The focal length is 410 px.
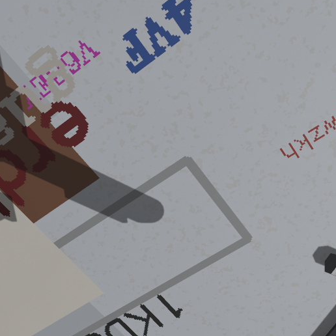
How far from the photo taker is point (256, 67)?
0.129 m

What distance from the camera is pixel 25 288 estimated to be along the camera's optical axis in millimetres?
167

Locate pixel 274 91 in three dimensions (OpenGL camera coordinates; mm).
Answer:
(34, 25, -132)

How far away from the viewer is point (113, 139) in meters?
0.139

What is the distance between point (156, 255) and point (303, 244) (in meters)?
0.056

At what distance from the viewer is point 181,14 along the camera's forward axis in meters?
0.122

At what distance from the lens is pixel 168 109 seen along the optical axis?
0.135 m

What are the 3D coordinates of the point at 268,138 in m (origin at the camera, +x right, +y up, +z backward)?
(0.034, 0.010, -0.138)

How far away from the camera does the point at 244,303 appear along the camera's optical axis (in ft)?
0.553

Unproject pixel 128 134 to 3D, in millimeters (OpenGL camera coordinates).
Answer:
(-13, 11, -138)

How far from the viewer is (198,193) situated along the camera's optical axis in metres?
0.148

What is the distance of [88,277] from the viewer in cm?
16.4

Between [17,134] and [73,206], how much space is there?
3.2 centimetres

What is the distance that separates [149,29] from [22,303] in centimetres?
12.0

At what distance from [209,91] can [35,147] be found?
62 mm

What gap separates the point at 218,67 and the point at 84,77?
4.2cm

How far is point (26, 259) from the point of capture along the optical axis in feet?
0.527
